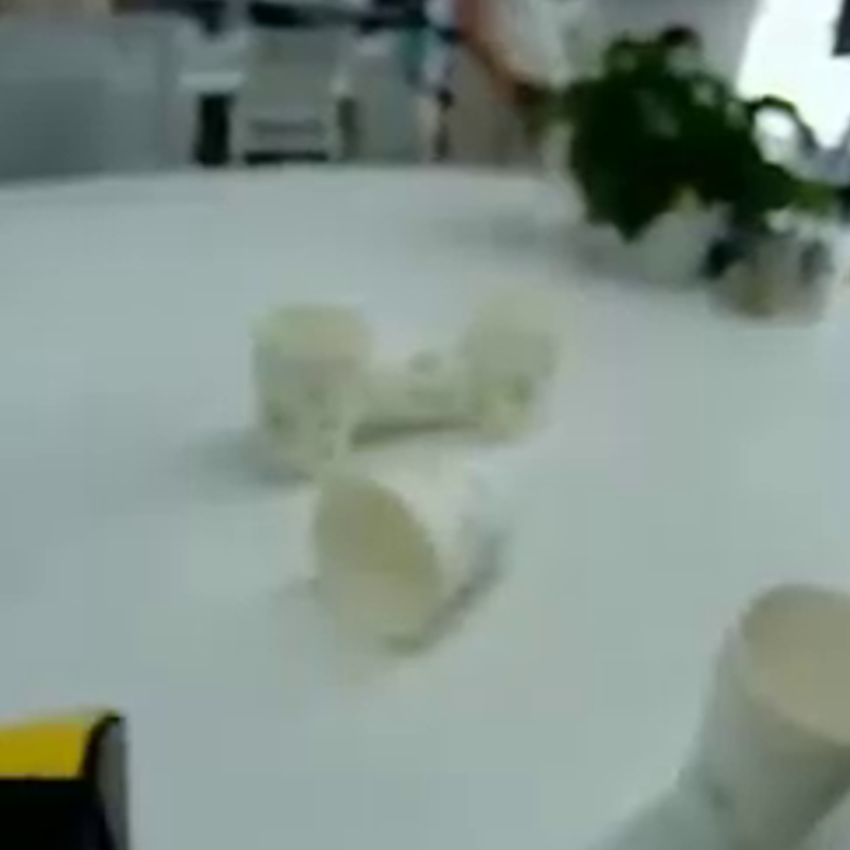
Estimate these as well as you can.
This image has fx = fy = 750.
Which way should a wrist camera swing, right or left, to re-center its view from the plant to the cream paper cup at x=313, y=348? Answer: Left
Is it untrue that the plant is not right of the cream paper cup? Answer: Yes
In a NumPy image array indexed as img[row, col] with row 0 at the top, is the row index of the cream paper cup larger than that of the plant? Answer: Yes
